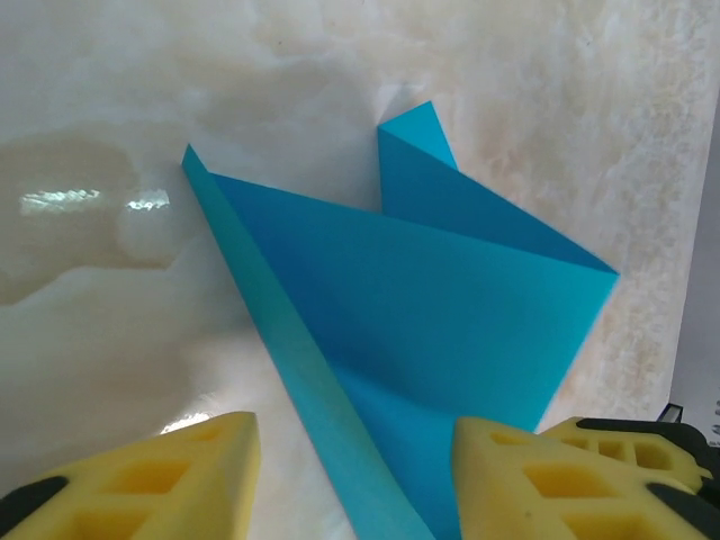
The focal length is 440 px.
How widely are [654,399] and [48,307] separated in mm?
557

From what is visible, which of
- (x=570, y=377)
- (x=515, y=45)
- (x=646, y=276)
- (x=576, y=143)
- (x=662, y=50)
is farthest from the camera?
(x=646, y=276)

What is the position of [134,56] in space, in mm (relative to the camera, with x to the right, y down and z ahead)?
(-40, -40, 80)

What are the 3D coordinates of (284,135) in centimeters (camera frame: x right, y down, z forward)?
(-1.6, -3.3, 10.5)

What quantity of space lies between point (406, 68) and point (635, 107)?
0.737ft

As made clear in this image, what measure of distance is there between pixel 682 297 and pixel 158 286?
0.57 meters

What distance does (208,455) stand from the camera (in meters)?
0.07

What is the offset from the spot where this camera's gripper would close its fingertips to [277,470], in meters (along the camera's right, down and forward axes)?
(-0.022, 0.020, 0.027)

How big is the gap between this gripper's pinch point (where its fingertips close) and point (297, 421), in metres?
0.04

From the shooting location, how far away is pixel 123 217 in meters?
0.08

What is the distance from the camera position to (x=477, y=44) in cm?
15.3

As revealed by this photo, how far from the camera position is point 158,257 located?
0.09m

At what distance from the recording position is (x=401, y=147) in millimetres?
123

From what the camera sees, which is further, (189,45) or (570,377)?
(570,377)

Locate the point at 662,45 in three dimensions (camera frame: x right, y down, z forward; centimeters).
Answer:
(20.8, -15.3, 29.4)

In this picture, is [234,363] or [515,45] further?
[515,45]

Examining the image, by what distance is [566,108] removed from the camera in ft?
0.69

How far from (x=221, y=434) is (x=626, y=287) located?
13.17 inches

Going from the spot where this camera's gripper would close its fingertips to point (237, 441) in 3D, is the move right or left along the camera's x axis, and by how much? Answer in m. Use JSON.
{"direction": "left", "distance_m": 0.021}

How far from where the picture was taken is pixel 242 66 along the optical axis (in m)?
0.10

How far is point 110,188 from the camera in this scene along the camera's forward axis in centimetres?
8.1

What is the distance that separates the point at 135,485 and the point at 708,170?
2.093 ft

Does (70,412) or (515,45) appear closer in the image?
(70,412)

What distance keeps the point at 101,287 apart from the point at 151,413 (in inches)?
1.17

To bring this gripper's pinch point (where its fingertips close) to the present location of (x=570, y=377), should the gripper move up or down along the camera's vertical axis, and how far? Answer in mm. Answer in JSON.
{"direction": "down", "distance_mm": 30}

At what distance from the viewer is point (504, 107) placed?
0.563 feet

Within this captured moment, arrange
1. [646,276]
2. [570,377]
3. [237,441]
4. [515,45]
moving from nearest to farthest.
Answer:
[237,441] → [515,45] → [570,377] → [646,276]
